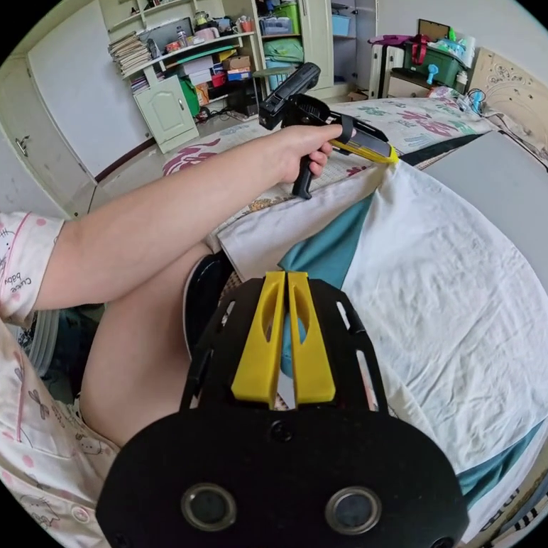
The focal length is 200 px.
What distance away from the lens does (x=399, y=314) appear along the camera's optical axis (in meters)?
0.24

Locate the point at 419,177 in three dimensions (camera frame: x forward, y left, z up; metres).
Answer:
(0.347, -0.323, 0.218)

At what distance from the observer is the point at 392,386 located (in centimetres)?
19.9

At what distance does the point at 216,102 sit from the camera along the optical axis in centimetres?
251.1

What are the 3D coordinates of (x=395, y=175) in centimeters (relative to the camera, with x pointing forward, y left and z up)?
(35.5, -26.0, 21.5)

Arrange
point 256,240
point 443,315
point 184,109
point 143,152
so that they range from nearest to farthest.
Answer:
1. point 443,315
2. point 256,240
3. point 184,109
4. point 143,152

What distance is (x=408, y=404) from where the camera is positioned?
0.18 metres

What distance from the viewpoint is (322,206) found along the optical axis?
37.2 cm

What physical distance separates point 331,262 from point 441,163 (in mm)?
529

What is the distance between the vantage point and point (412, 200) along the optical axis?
0.33 meters

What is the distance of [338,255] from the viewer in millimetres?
295

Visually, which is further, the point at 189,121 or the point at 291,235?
the point at 189,121

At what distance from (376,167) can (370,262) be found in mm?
295

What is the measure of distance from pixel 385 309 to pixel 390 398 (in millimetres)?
119

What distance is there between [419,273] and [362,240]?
109mm

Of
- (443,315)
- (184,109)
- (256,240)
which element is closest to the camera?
(443,315)

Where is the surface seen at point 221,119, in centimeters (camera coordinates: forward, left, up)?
(254.7, 84.0, 241.6)

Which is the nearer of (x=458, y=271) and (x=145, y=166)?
(x=458, y=271)

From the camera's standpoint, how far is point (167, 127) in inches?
81.18

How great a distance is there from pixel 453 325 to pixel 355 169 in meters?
0.41

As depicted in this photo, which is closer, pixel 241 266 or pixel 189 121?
pixel 241 266

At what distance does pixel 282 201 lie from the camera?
0.40 metres

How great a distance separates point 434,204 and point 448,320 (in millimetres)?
243
